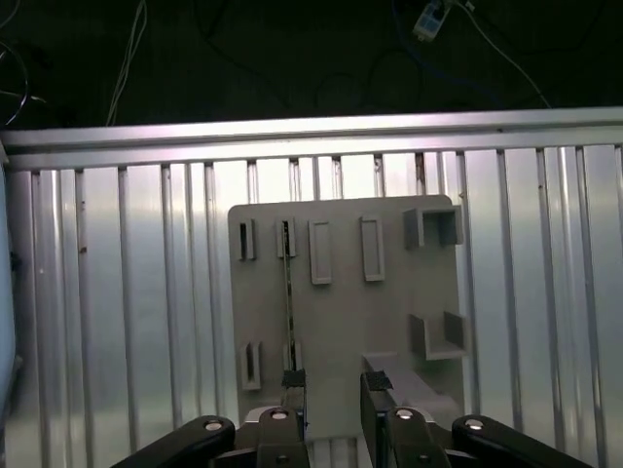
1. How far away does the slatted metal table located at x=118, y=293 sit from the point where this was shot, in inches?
approximately 13.8 inches
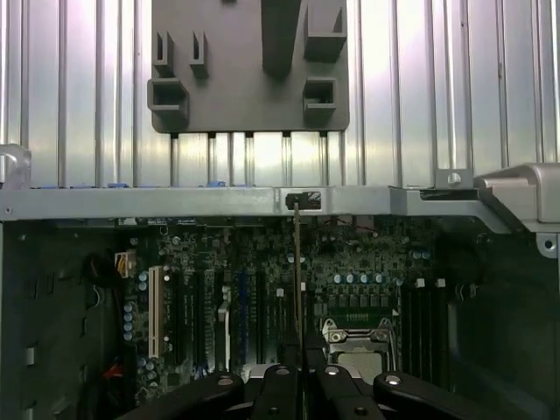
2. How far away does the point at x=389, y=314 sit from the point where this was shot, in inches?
approximately 13.6 inches
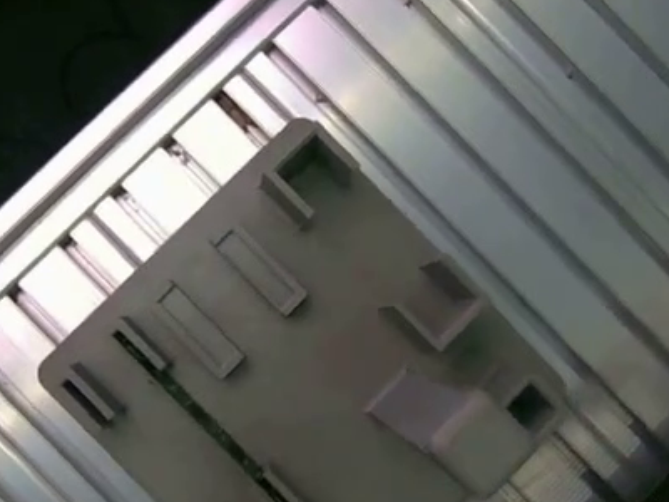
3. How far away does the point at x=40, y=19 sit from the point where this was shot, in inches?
approximately 46.2 inches
